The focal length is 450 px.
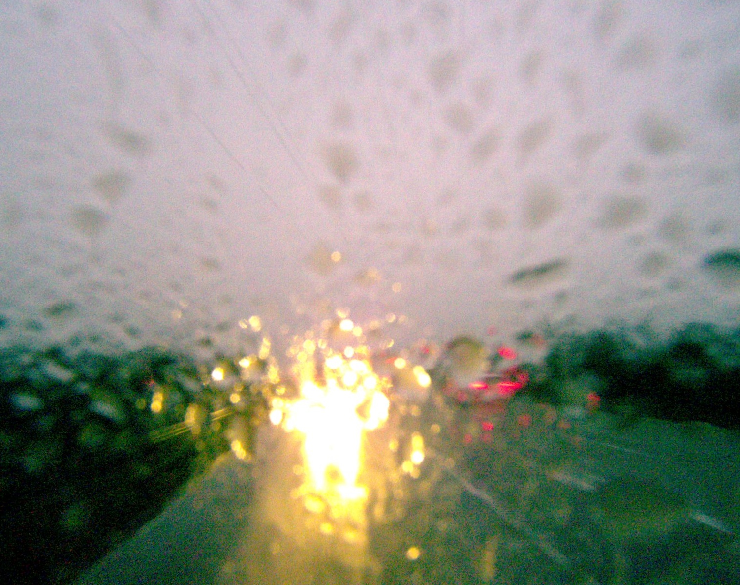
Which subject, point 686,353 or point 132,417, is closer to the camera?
point 132,417

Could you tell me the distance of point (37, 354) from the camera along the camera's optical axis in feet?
142

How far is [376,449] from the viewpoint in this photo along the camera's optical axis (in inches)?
368

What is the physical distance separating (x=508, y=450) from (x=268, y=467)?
496 centimetres

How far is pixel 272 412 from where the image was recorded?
1946 centimetres

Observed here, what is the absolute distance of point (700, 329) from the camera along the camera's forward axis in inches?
2384

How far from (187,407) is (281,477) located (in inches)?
492

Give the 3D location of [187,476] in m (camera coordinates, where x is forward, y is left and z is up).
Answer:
(7.00, 3.14, -3.10)

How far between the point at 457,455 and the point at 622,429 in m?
5.92

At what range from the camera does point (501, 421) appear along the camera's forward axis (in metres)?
14.3

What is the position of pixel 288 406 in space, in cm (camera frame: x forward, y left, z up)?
(2319, 449, -609)

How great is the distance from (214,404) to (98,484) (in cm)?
1615

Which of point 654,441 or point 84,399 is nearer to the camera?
point 654,441

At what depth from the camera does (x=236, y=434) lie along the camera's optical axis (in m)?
12.0

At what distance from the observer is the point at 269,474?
7325 millimetres

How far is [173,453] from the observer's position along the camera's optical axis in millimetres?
8956

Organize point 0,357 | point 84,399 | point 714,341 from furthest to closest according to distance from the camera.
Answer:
point 714,341 > point 0,357 > point 84,399

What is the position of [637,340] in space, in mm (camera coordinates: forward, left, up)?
(55742, -31506, -5996)

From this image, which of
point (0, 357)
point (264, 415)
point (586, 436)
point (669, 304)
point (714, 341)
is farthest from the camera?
point (714, 341)

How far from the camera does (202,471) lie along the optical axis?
7.60m

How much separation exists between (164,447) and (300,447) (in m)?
3.24

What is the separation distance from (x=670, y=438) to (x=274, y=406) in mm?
17060

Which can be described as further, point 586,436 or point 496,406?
point 496,406
